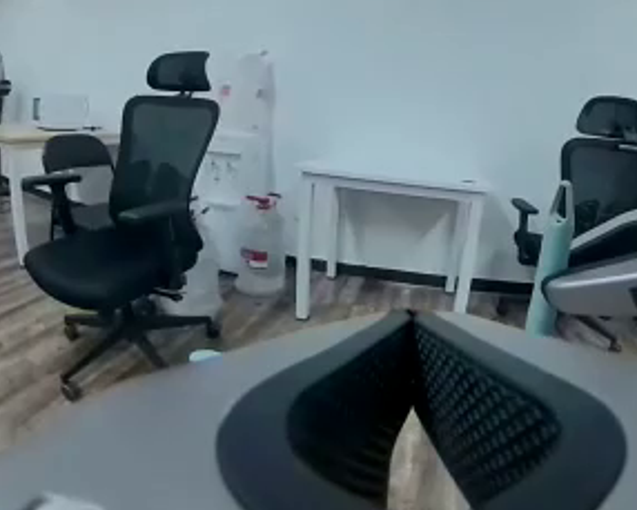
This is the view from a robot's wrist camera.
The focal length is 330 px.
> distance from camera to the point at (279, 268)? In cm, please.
198.1 centimetres.
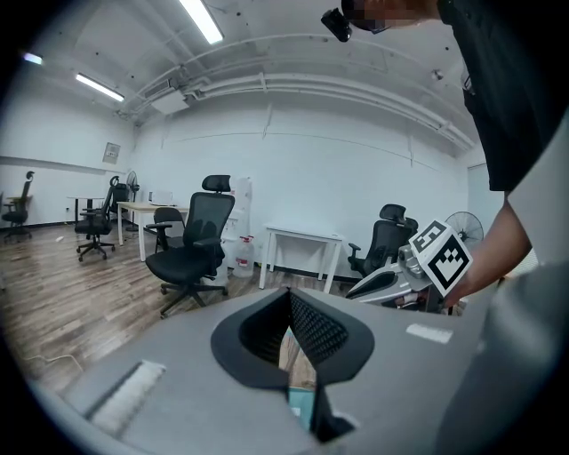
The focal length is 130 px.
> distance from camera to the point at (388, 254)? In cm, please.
123.4 centimetres.
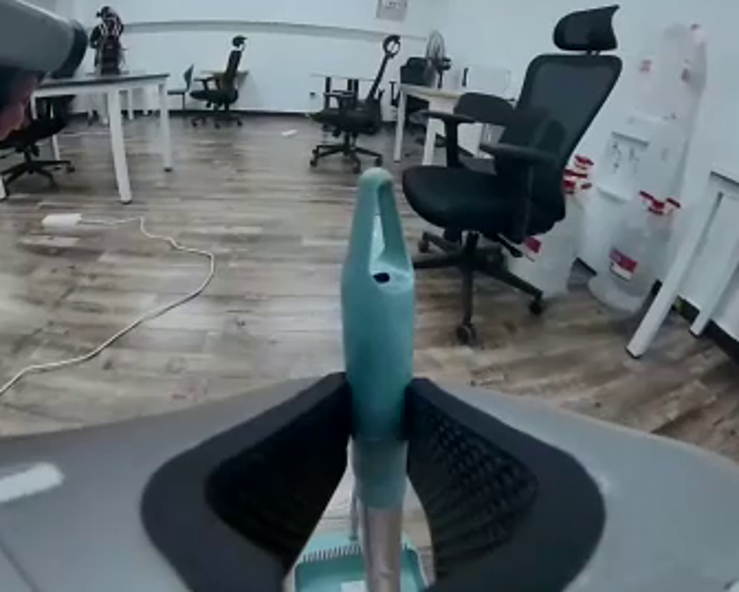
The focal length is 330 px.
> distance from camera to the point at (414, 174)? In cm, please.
122.1 centimetres.
